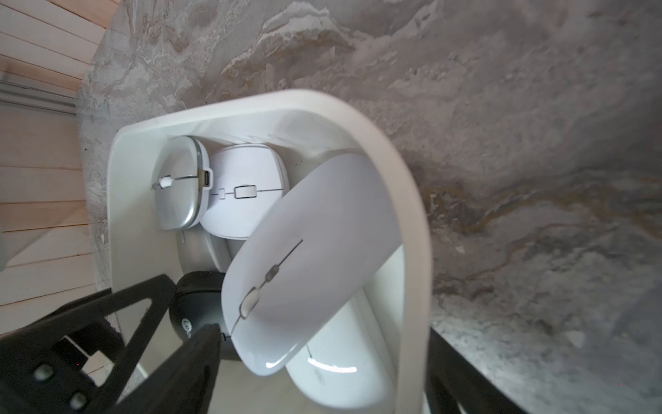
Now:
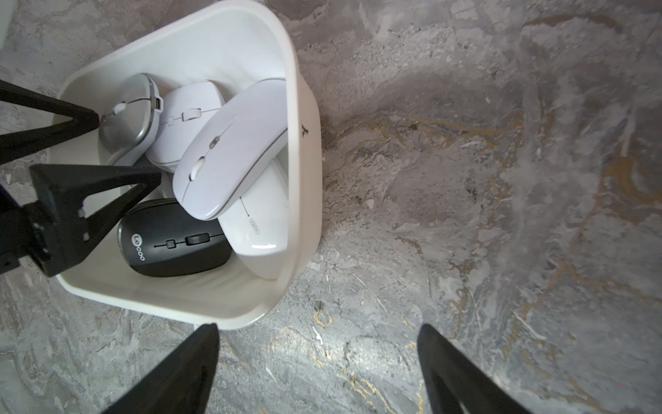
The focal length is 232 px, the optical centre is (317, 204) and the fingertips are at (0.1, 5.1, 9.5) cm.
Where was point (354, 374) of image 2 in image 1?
out of view
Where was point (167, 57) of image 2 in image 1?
[217, 124]
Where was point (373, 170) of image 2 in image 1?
[579, 280]
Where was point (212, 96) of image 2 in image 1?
[270, 169]
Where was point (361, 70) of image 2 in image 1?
[527, 100]
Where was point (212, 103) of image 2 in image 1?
[270, 181]
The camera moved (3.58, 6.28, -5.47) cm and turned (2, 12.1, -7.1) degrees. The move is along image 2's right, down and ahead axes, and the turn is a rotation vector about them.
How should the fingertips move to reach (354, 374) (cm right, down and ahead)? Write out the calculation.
In image 1: out of view, so can't triangulate
Depth by eye: about 16.1 cm
Right of the camera: about 2.6 cm
Down from the camera: about 11.1 cm
Offset = (right, down, depth) - fingertips = (2.6, 11.1, 16.1) - (0.1, 5.1, 9.5) = (2.5, 6.0, 6.6) cm
Would the fingertips close on that exact spot? no
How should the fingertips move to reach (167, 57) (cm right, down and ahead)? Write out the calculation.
In image 1: (217, 124)
Lens distortion: small, but non-square pixels can throw off triangulation
Depth by eye: about 17.0 cm
Right of the camera: about -11.0 cm
Down from the camera: about -10.0 cm
Offset = (right, down, depth) - fingertips = (-11.0, -10.0, 17.0) - (0.1, 5.1, 9.5) = (-11.1, -15.1, 7.5) cm
Would the fingertips close on that exact spot? no
